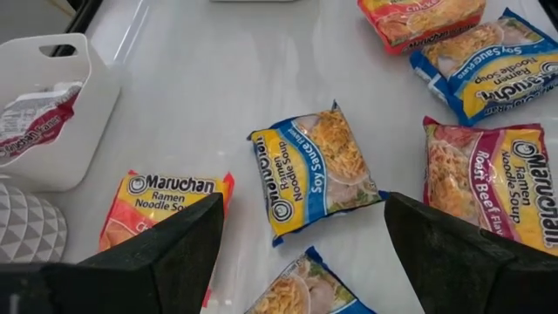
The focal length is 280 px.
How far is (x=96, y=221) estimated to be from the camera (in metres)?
0.321

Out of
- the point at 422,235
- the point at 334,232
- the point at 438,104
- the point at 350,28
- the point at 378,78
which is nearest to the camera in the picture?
the point at 422,235

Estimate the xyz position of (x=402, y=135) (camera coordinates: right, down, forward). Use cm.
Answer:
(13.6, -2.7, 31.6)

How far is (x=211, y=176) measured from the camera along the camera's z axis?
1.076ft

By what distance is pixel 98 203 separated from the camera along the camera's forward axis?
1.090 ft

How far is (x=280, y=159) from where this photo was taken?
29.2 centimetres

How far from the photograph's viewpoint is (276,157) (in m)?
0.294

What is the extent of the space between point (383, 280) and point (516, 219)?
0.393 ft

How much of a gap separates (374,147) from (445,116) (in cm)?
9.1

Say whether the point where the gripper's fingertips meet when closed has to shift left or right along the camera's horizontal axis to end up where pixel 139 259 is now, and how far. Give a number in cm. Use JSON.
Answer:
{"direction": "left", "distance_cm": 4.0}

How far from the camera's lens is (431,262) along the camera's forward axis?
8.0cm

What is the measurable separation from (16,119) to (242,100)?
268mm

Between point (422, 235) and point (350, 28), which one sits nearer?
point (422, 235)

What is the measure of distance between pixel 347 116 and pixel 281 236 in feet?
0.554

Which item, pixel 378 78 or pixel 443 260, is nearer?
pixel 443 260

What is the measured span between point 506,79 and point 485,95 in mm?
32

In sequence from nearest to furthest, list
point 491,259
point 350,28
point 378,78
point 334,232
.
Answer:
point 491,259 < point 334,232 < point 378,78 < point 350,28

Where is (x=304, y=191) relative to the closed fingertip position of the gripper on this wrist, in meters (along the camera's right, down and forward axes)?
(0.012, 0.011, 0.161)

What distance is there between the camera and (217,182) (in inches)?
11.33

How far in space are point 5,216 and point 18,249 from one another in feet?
0.108

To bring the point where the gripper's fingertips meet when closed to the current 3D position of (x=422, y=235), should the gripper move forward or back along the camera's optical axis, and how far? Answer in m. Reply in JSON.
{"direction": "back", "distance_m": 0.026}

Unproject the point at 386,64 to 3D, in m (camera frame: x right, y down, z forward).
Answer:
(0.139, -0.124, 0.369)

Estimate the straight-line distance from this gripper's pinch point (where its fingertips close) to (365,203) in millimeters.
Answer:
155

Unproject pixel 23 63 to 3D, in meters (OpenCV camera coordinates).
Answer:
(-0.357, -0.133, 0.386)

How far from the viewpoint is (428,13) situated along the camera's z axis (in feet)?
1.162

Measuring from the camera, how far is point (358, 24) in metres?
0.414
